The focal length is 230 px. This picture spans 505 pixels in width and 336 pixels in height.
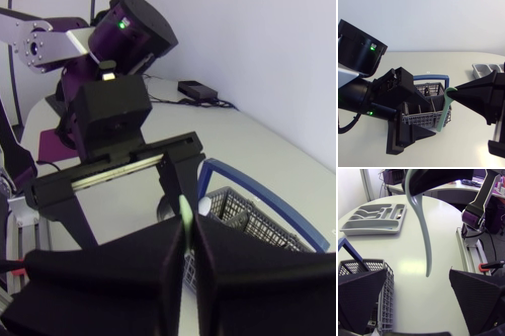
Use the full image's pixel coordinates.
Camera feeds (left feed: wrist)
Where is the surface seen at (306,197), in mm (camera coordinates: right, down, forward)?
(394, 90, 568)

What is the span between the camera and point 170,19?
1483 millimetres

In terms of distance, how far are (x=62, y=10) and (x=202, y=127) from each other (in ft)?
7.683

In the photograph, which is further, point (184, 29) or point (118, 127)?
point (184, 29)

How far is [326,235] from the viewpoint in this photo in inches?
17.80

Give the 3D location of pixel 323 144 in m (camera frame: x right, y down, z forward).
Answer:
(0.567, -0.084, 0.702)

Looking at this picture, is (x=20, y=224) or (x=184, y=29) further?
(x=184, y=29)

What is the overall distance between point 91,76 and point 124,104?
0.258 feet

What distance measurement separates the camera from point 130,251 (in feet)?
0.180

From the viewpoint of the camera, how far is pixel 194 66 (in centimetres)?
135.2

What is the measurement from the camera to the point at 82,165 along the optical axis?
171 millimetres

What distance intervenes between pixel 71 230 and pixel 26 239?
12.87 inches

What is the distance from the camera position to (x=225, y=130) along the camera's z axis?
88.7 cm

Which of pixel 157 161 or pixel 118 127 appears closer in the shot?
pixel 118 127

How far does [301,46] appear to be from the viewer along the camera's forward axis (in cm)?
66.5

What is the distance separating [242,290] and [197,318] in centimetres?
36.2

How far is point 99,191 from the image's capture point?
56.7 cm
